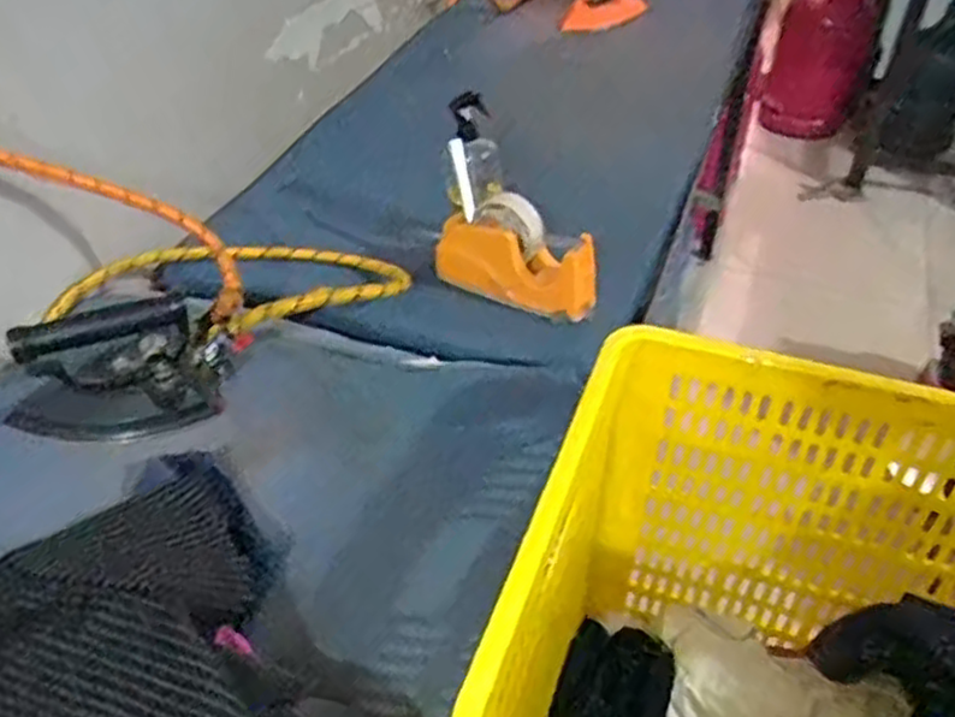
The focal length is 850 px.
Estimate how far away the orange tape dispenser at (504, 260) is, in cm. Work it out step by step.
Edge pixels: (434, 253), (597, 280)
Physical span ≈ 19.3 cm
Apparent span = √((597 - 434)² + (280 - 253)²) = 165 px
Distance from the camera = focal length · physical span / apparent span = 850 · 19.3 / 165 = 99.4 cm
